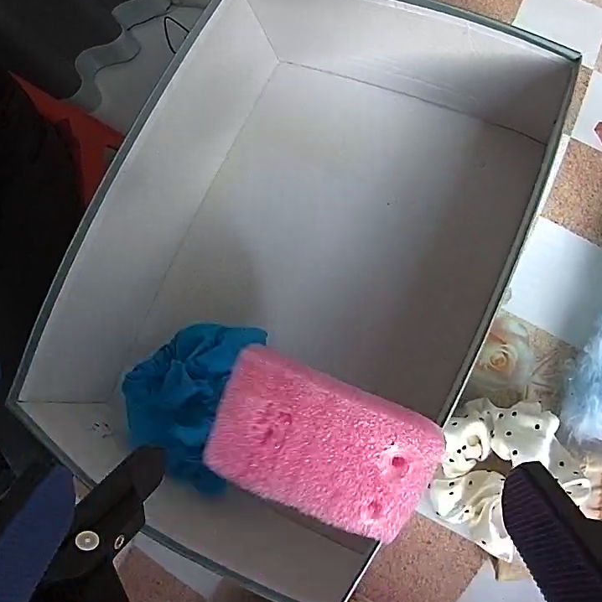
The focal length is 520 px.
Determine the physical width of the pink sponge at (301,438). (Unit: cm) ~4.6 cm
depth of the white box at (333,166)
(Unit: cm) ~31.9 cm
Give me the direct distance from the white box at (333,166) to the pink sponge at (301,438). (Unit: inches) ~8.0 in
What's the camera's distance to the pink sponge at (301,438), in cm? ~16.8 cm
